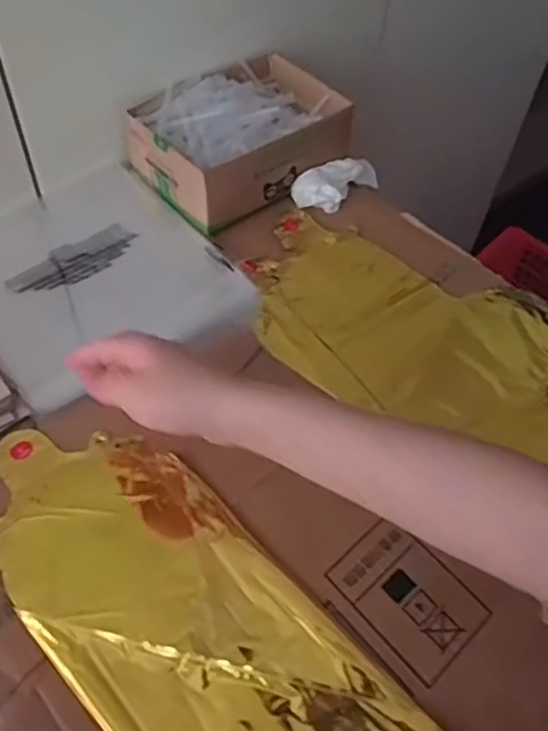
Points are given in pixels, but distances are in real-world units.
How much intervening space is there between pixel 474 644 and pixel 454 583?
39 millimetres

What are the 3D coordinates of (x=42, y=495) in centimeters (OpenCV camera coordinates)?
(-16.0, 8.9, 47.4)

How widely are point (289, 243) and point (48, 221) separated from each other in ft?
0.753

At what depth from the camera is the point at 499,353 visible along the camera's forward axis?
1.875 ft

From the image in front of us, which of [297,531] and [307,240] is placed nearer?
[297,531]

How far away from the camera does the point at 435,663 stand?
0.434 metres

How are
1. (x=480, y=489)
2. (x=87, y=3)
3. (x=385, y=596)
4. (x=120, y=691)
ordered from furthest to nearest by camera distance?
(x=87, y=3)
(x=385, y=596)
(x=120, y=691)
(x=480, y=489)

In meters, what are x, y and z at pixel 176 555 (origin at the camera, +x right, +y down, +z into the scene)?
(-0.064, 0.124, 0.453)

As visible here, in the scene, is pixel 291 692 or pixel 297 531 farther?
pixel 297 531

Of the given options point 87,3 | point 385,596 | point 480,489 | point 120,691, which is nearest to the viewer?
point 480,489

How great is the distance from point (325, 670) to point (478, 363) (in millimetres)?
277

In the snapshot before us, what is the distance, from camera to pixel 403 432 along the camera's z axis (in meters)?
0.384

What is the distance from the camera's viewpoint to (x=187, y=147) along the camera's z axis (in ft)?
1.991

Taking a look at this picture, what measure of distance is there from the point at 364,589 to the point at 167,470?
0.157 meters

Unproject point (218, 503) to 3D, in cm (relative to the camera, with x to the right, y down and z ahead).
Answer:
(-3.8, 9.5, 47.2)

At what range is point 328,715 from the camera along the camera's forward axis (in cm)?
41.1

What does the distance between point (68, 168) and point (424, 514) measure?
464 mm

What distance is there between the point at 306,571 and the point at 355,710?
0.086 m

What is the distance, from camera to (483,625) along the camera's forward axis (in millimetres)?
450

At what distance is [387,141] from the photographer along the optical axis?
4.189 feet

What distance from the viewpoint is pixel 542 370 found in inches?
22.04

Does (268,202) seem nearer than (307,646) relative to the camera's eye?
No

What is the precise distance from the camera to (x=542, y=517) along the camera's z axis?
354 mm
